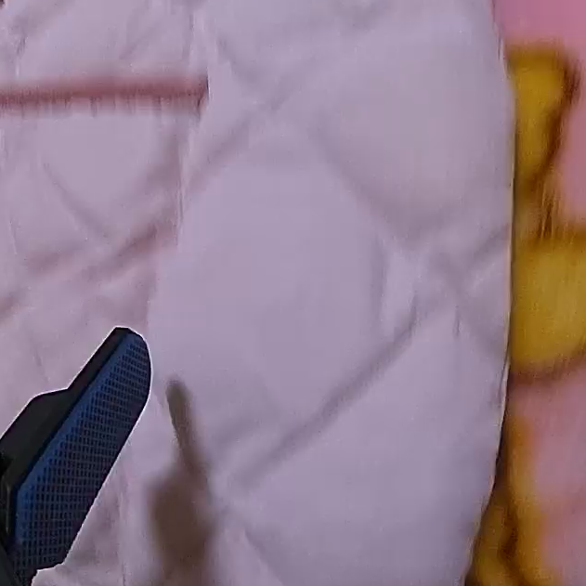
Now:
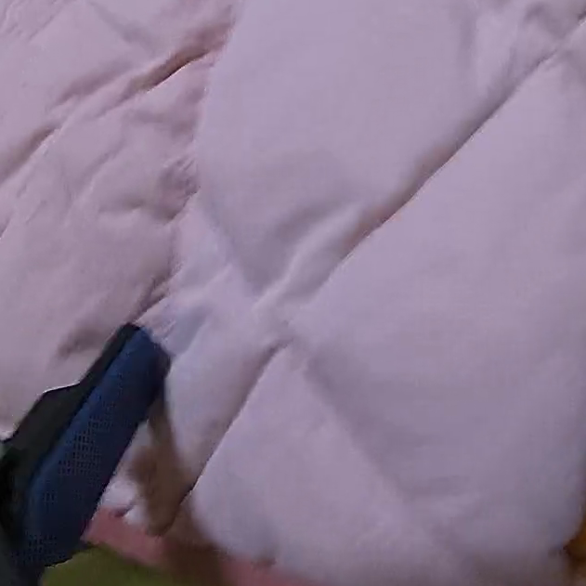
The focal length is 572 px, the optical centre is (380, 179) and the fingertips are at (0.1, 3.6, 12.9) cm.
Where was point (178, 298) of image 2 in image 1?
[139, 465]
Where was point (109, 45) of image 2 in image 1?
[65, 223]
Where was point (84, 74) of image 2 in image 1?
[45, 246]
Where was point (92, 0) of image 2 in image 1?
[47, 165]
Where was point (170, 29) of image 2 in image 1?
[121, 218]
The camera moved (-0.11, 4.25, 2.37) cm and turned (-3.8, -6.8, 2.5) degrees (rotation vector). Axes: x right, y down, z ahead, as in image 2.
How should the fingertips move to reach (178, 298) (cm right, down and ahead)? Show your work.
In image 1: (139, 465)
Lens distortion: too large to triangulate
Estimated depth ≈ 11.2 cm
Right of the camera ≈ -4.2 cm
Down from the camera ≈ 2.5 cm
Offset = (right, down, depth) − fingertips = (-4.2, 2.5, 11.2) − (0.1, 3.6, 12.9) = (-4.3, -1.1, -1.7) cm
Between the fingers? maybe
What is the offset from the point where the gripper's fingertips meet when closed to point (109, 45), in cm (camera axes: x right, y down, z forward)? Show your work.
In image 1: (65, 223)
Lens distortion: too large to triangulate
Estimated depth ≈ 13.9 cm
Right of the camera ≈ -7.3 cm
Down from the camera ≈ -3.6 cm
Offset = (right, down, depth) − fingertips = (-7.3, -3.6, 13.9) − (0.1, 3.6, 12.9) = (-7.4, -7.2, 1.0) cm
Between the fingers? no
